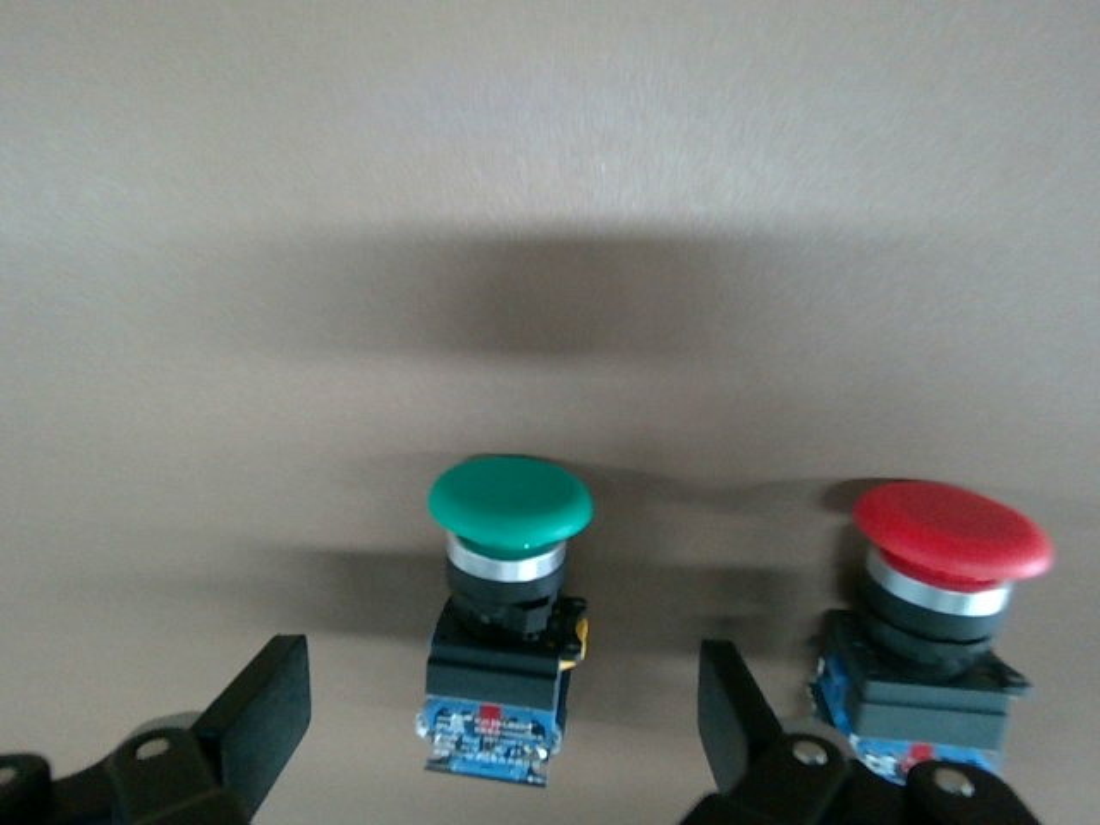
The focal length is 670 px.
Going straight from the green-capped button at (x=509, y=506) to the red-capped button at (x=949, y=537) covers 98 mm.
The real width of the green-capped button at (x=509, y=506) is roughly 38 mm.
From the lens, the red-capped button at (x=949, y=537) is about 144 mm away.
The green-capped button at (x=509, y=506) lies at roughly 155 mm from the camera.
